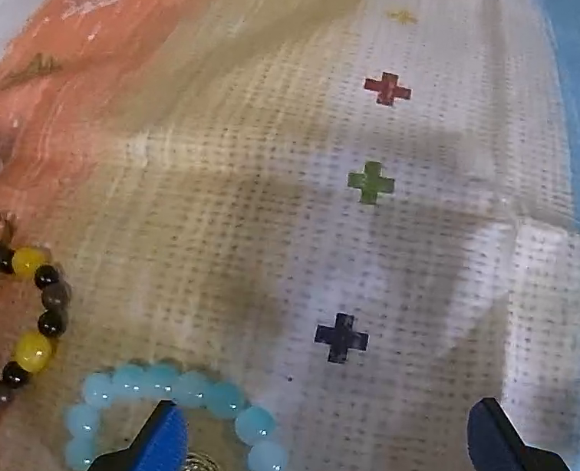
1. Kindly provide the distance between point 107,349 and point 83,455. Answer in centimetres. Number only.
3.6
2. I'm wondering how far point 172,393 is from point 272,349. Answer in centimetres. Number only.
3.5
3. Find the real distance, not the image one, between point 497,225 and point 575,4. Answer in centimetres. Number only.
22.1
